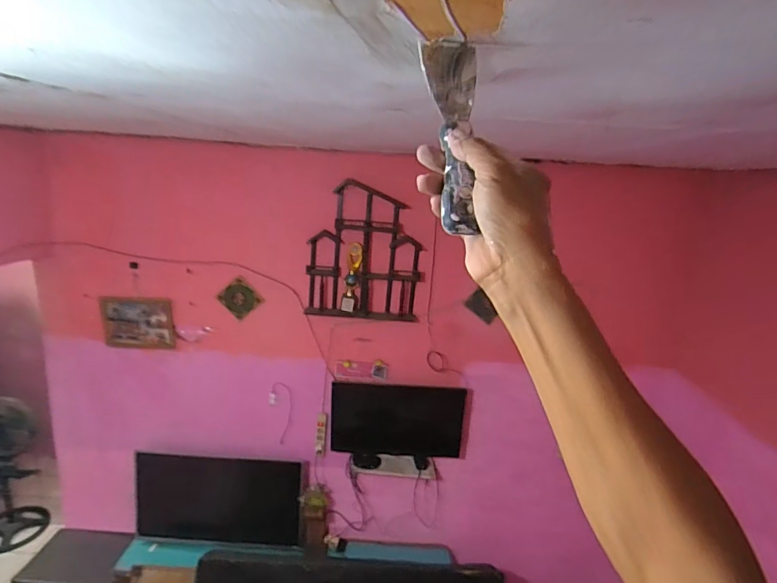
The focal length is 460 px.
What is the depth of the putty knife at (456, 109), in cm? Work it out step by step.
Edges: (444, 38), (464, 235)
Actual size across the line of sight ≈ 15.1 cm
Apparent size = √((464 - 444)² + (235 - 38)²) = 198 px
Distance = focal length · actual size / apparent size = 460 · 15.1 / 198 = 35.1 cm
